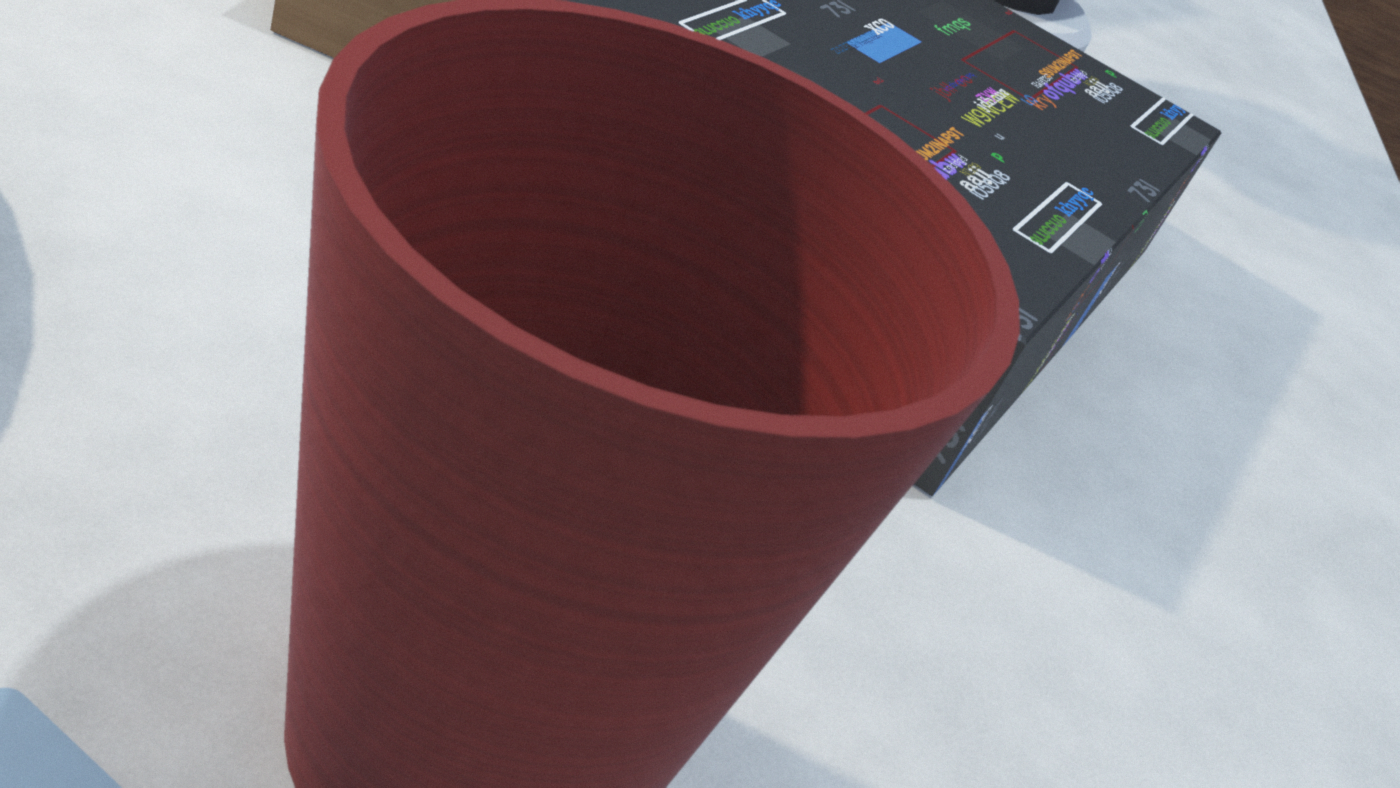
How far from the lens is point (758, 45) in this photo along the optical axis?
0.361 meters

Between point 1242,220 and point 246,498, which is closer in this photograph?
point 246,498

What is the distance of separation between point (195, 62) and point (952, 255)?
245mm

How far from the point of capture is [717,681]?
0.572 ft

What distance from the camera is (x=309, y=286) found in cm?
16.0

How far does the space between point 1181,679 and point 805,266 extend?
0.508ft

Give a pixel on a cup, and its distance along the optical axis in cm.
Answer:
(551, 484), 14.1 cm

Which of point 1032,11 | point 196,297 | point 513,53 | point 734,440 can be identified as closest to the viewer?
point 734,440

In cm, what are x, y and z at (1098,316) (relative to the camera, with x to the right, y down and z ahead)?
(11.8, -2.3, 41.5)

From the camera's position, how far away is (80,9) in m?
0.356

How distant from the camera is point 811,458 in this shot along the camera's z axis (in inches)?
5.47

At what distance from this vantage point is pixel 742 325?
0.213 metres

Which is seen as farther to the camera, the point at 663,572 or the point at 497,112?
the point at 497,112

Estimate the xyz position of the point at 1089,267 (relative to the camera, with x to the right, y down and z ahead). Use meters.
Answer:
(0.091, -0.030, 0.328)

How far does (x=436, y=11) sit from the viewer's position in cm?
17.7

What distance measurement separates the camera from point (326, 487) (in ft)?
0.544

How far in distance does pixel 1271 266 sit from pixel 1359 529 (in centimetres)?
13.9

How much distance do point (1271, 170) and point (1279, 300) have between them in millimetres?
113
